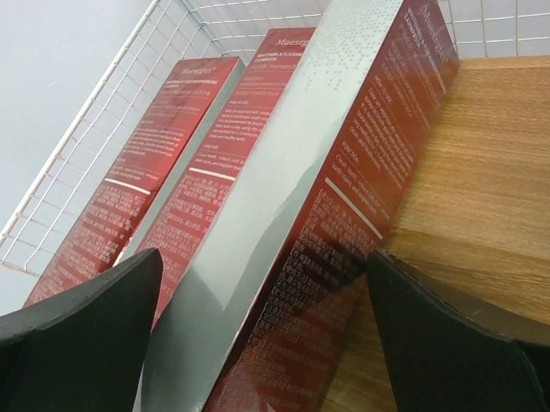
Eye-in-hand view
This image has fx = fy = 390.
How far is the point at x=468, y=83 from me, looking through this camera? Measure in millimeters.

~191 millimeters.

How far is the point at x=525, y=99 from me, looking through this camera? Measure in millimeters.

~173 millimeters.

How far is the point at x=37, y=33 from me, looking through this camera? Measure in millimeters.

~317 millimeters.

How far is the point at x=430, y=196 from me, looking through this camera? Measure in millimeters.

~172 millimeters.

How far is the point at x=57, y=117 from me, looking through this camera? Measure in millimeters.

~379 millimeters.

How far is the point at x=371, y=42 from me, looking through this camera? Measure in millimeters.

~142 millimeters.

